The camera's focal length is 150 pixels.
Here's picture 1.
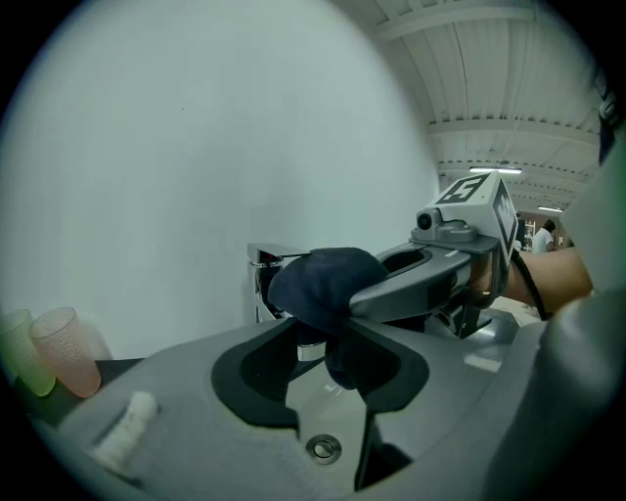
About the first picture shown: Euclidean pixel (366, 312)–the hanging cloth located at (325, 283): 3.4 centimetres
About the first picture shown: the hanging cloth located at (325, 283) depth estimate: 9.4 centimetres
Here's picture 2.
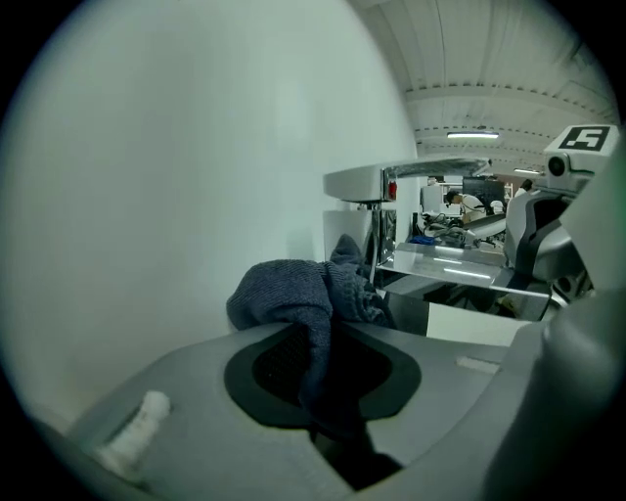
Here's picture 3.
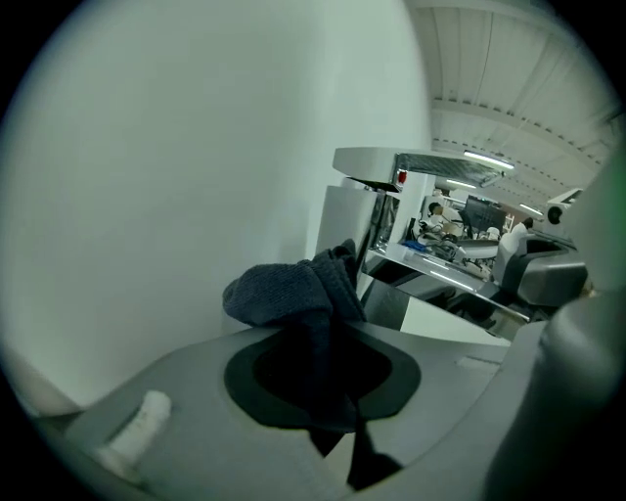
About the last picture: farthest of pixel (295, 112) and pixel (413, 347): pixel (295, 112)
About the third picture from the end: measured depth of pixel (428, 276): 8.2 centimetres
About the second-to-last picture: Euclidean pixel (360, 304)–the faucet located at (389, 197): 7.6 centimetres
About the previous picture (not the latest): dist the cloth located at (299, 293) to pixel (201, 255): 6.7 centimetres
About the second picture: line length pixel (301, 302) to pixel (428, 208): 375.3 centimetres
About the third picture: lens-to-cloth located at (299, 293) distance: 9.0 centimetres
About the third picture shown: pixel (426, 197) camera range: 280.0 centimetres
